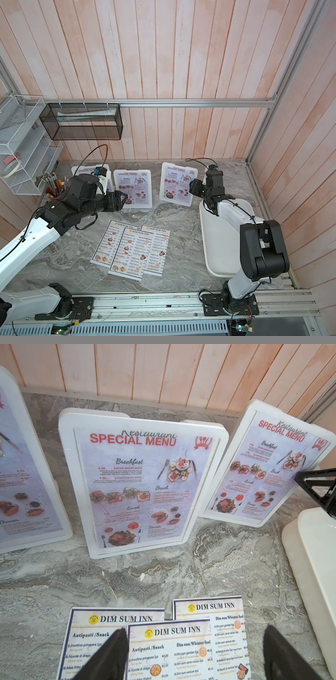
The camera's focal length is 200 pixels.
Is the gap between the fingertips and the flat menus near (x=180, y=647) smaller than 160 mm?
No.
